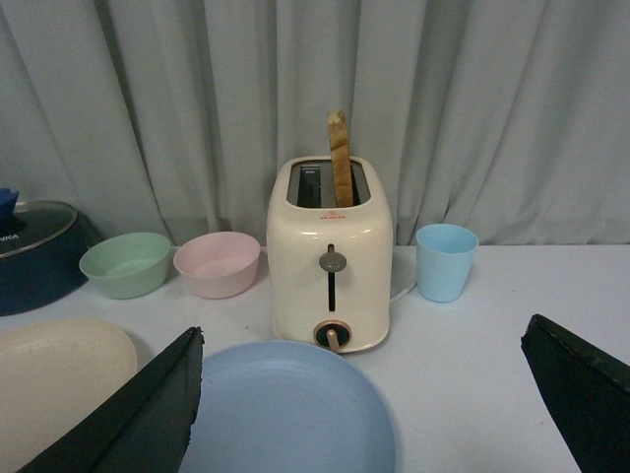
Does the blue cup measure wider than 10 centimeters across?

nope

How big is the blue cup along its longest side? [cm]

10.2

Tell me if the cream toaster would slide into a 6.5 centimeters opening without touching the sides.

nope

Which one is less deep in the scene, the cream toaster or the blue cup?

cream toaster

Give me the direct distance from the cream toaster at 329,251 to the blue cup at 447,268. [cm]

19.3

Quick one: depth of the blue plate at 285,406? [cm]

37.4

